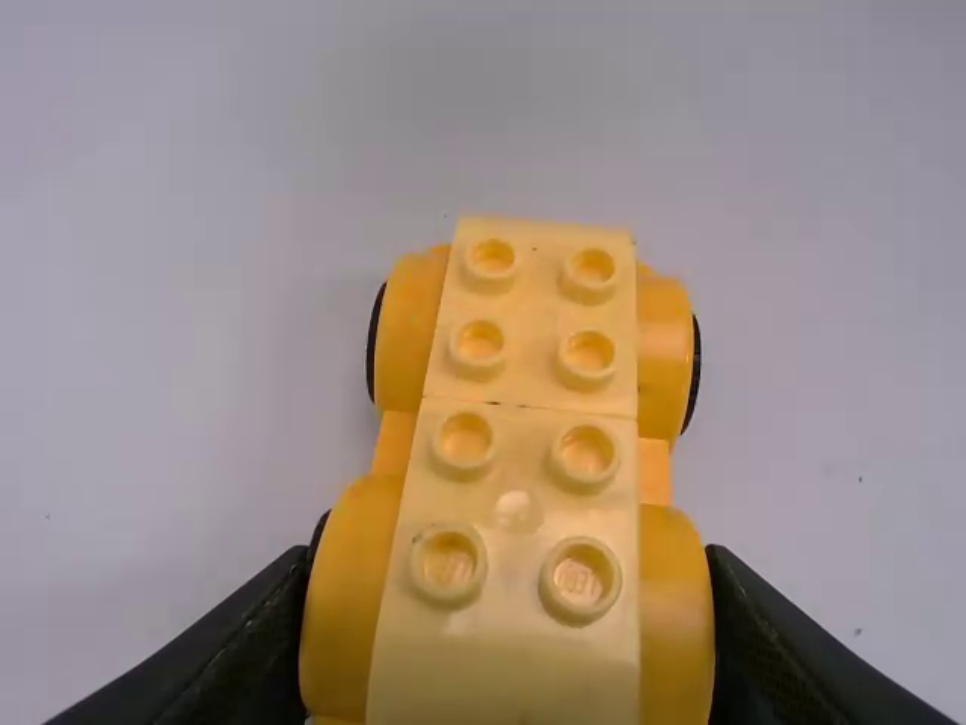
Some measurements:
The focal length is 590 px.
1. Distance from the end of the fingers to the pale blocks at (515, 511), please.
around 2.4 cm
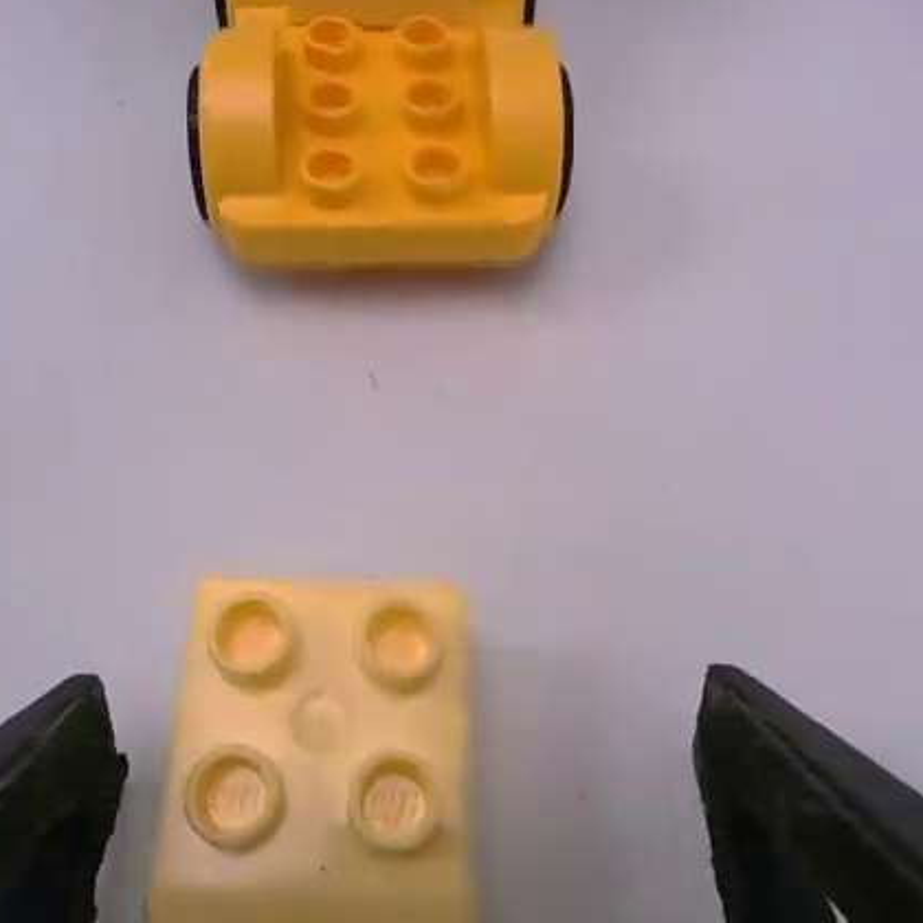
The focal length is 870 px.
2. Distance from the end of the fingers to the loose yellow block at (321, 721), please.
around 1.1 cm
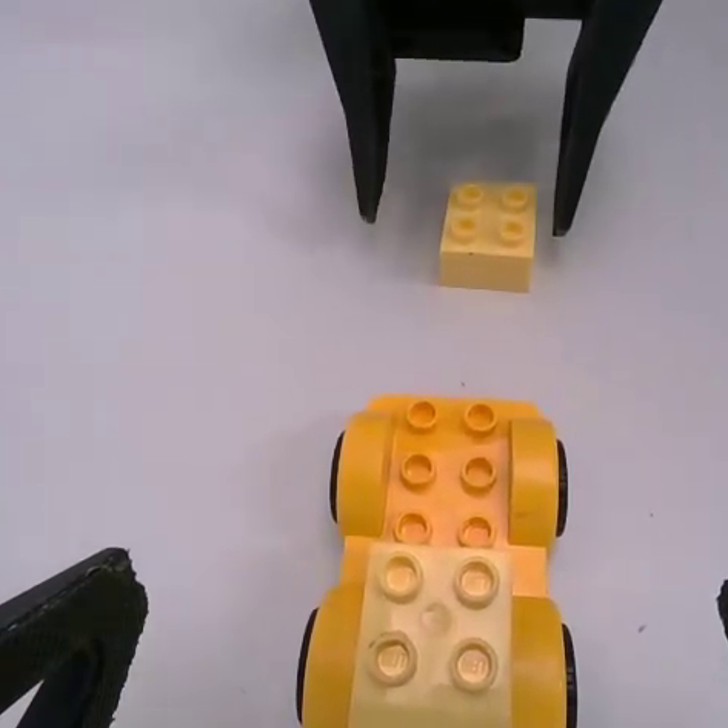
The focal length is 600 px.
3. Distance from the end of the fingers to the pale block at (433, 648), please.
around 3.4 cm
